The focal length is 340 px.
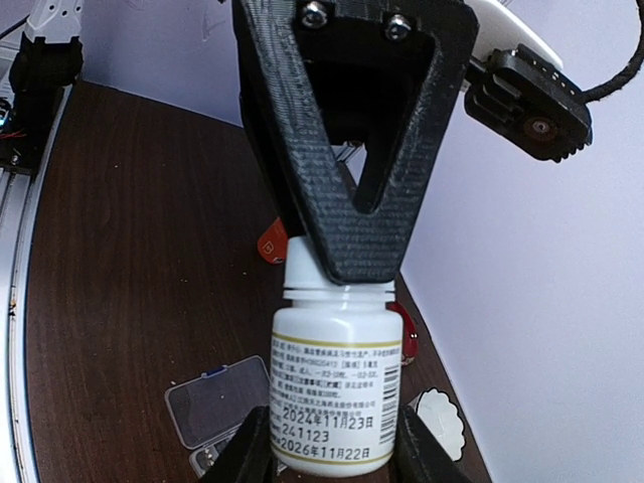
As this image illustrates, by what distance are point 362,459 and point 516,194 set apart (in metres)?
0.70

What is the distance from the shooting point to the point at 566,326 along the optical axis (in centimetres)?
53.0

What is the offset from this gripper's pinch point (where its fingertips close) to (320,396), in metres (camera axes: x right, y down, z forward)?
(-0.003, -0.022, -0.026)

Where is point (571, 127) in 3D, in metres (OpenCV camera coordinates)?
(0.098, -0.045, 0.108)

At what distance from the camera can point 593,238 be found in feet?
1.69

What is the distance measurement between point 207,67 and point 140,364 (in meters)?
0.57

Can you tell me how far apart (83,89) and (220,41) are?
10.94 inches

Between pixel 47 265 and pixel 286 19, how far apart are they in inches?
14.64

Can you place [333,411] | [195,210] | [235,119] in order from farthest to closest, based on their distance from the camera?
[235,119]
[195,210]
[333,411]

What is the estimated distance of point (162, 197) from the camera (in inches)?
17.69

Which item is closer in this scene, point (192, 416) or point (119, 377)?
point (119, 377)

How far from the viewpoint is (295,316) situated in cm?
7.2

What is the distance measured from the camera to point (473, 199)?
703 mm

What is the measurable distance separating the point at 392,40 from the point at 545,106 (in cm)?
7.3

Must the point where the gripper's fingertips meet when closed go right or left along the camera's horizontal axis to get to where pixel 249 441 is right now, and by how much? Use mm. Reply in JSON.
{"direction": "left", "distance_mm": 19}

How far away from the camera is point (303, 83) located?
0.226ft

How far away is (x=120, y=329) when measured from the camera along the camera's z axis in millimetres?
308

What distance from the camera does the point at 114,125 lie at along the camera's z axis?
0.46 meters

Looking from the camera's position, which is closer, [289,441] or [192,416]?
[289,441]

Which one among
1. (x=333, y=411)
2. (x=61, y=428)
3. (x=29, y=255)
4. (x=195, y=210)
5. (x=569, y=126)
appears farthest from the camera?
(x=195, y=210)

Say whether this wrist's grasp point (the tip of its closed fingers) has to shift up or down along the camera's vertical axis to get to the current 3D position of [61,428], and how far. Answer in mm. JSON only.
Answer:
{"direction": "down", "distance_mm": 115}

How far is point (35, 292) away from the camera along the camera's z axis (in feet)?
0.85

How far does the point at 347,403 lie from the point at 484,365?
69.4 cm

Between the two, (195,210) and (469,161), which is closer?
(195,210)

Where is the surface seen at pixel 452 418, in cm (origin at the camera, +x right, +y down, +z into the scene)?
(22.1, 31.5, 51.8)

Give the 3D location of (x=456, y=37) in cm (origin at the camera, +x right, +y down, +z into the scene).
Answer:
(3.5, -5.4, 7.6)

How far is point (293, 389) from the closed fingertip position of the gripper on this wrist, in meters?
0.03
